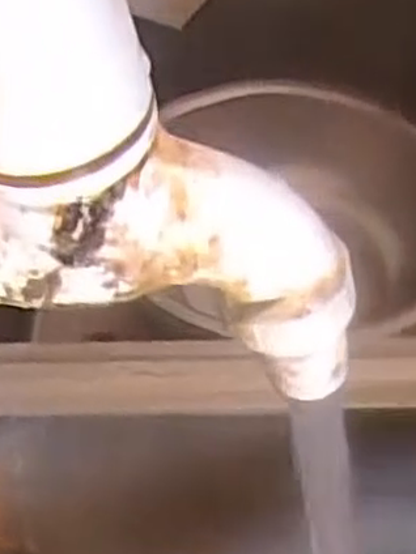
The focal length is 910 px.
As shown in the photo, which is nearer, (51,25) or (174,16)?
(51,25)

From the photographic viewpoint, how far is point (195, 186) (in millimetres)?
132

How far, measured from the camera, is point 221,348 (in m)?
0.573

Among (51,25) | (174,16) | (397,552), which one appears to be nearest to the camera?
(51,25)

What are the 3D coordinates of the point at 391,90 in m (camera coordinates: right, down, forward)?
(0.212, -0.217, 1.071)

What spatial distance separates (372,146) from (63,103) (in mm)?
848

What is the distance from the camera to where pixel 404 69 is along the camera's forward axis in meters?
1.048

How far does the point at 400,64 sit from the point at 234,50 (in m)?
0.191

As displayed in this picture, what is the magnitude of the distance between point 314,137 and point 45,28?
84.4 centimetres

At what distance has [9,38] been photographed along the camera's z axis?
0.103 meters

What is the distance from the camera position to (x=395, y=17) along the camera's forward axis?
39.18 inches

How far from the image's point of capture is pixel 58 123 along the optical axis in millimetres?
111

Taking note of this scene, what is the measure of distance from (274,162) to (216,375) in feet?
1.360

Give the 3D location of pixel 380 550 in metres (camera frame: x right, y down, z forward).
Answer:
(0.127, 0.203, 0.707)

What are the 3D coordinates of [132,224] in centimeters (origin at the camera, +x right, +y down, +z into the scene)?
(-1.1, -0.7, 12.7)

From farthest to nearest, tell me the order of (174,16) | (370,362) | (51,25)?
1. (174,16)
2. (370,362)
3. (51,25)

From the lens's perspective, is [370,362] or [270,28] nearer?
[370,362]

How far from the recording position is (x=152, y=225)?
5.07 inches

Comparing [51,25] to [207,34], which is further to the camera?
[207,34]

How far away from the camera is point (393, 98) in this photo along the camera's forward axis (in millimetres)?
1081

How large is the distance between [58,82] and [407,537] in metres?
0.650

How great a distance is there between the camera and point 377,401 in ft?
1.821

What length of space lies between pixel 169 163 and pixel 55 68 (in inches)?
1.05
